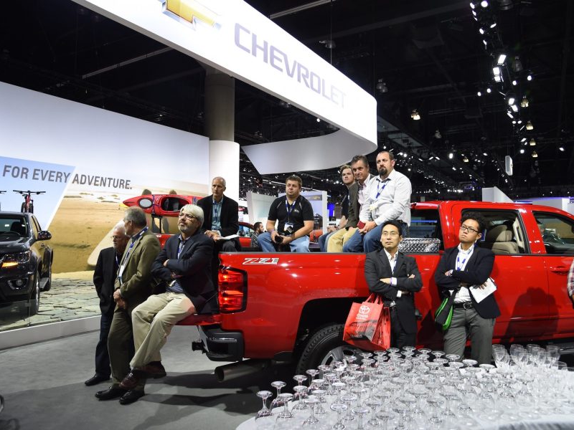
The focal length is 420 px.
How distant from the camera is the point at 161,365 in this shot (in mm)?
3579

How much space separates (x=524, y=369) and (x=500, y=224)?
8.52 ft

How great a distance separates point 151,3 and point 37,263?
13.3 feet

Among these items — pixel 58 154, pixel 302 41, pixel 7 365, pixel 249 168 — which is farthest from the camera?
pixel 249 168

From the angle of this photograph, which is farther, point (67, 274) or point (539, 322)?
point (67, 274)

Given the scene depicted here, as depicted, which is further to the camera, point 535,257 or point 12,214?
point 12,214

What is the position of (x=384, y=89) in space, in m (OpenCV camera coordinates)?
(2.93, -3.77, 12.58)

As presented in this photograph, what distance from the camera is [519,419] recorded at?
161 centimetres

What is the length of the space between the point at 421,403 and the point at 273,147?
1289 centimetres

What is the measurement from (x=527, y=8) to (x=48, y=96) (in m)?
9.68

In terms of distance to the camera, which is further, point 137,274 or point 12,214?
point 12,214

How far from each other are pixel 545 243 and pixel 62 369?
5.29 metres

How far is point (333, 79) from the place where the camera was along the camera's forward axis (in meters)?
7.18

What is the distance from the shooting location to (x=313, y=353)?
10.2ft

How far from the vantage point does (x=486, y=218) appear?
13.9ft

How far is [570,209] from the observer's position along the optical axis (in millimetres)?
15343

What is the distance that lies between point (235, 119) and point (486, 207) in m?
12.5

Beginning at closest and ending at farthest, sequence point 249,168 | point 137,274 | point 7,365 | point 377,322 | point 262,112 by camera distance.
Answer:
point 377,322, point 137,274, point 7,365, point 262,112, point 249,168

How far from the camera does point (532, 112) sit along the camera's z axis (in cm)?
1673

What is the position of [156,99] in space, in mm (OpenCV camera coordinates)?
(-4334, -3855, 13918)

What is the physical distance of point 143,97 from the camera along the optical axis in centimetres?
1363

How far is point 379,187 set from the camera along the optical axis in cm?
391

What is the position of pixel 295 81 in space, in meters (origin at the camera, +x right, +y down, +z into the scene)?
(0.12, -1.95, 6.08)
